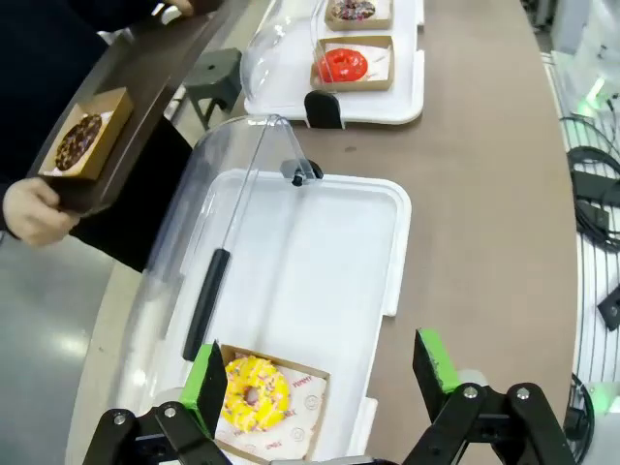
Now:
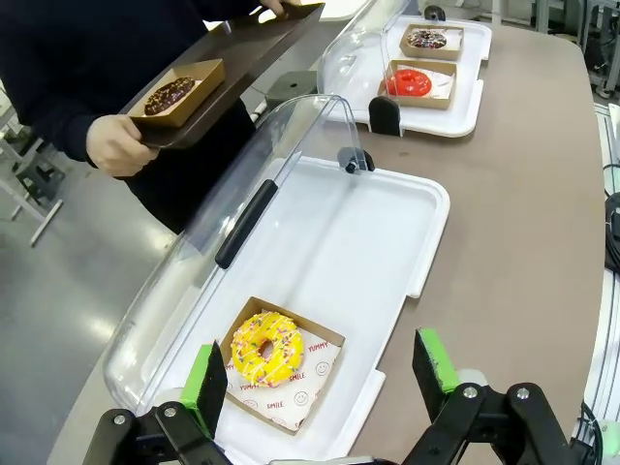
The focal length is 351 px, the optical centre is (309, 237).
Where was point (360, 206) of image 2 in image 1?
[314, 219]
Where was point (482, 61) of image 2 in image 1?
[419, 27]
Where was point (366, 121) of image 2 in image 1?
[303, 117]
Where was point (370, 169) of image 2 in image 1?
[318, 176]
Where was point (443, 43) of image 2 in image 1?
[372, 11]
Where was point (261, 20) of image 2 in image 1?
[165, 21]
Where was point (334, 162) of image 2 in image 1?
[277, 173]
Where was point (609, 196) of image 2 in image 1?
[568, 153]
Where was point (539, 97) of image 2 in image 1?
[485, 61]
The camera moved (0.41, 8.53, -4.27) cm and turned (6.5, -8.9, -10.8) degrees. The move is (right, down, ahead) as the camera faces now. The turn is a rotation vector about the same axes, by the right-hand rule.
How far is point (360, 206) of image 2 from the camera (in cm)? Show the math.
In image 1: (314, 219)
Lens distortion: small
Corrected for the turn = (314, 219) rotated by (-6.5, 8.9, 10.8) degrees = (368, 265)
Shift in y = 265 - 206 = 59 px
Pixels from centre = 265 - 237 = 28 px
Depth = (focal length * move down - pixels from centre * move ahead) / shift = (351 * 8.53 - 28 * (-4.27)) / 59 = (2994.03 - (-119.56)) / 59 = 3113.59 / 59 = 52.8 cm
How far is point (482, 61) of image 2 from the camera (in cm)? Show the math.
In image 1: (419, 27)
Lens distortion: too large to triangulate
Estimated depth: about 65.3 cm
